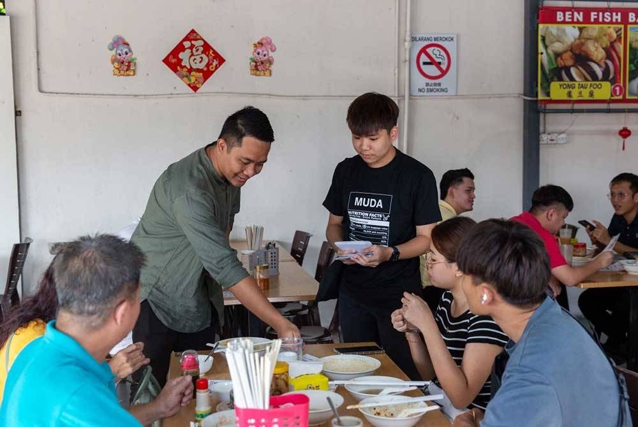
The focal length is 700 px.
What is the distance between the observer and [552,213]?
395 centimetres

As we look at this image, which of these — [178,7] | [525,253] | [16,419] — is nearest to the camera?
[16,419]

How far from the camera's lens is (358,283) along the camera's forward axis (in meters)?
2.99

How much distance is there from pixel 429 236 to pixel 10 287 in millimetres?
2966

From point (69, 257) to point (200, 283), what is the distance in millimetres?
1161

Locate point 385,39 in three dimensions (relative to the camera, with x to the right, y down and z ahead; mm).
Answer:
(528, -1394, 5566)

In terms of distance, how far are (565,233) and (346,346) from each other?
9.46 ft

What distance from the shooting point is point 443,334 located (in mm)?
2443

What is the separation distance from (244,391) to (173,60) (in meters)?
4.35

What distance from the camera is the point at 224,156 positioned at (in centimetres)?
255

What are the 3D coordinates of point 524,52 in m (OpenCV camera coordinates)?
(1.68, -1.32, 5.72)

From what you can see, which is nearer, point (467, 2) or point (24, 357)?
point (24, 357)

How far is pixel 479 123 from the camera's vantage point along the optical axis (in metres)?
5.73

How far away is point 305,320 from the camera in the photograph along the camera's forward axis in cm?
462

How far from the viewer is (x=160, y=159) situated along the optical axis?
17.7 ft

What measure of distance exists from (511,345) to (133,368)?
106 cm

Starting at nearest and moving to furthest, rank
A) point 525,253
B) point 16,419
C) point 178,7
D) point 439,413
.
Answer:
1. point 16,419
2. point 525,253
3. point 439,413
4. point 178,7

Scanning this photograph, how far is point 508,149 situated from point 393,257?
3.25m

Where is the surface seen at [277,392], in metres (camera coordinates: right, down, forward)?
(-0.11, 0.48, 1.88)

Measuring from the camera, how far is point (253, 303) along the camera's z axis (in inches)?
90.7

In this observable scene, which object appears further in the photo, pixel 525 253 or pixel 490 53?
pixel 490 53

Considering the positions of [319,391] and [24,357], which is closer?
[24,357]

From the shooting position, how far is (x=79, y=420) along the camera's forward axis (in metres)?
1.27
